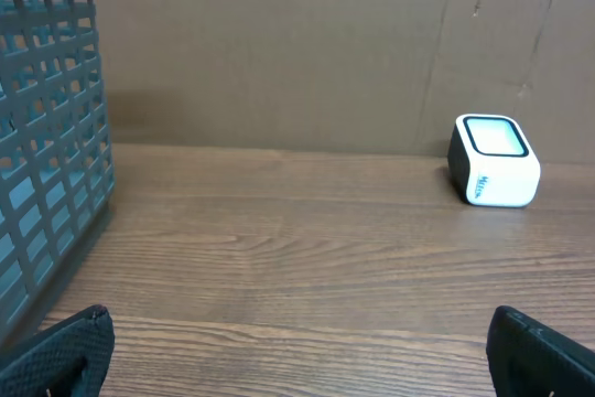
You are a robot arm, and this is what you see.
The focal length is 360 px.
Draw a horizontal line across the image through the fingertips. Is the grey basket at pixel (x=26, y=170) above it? yes
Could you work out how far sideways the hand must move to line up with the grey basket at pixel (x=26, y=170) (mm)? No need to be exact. left: 187 millimetres
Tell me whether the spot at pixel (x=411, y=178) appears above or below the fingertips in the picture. above
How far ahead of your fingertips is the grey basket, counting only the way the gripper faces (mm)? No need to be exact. 161 millimetres
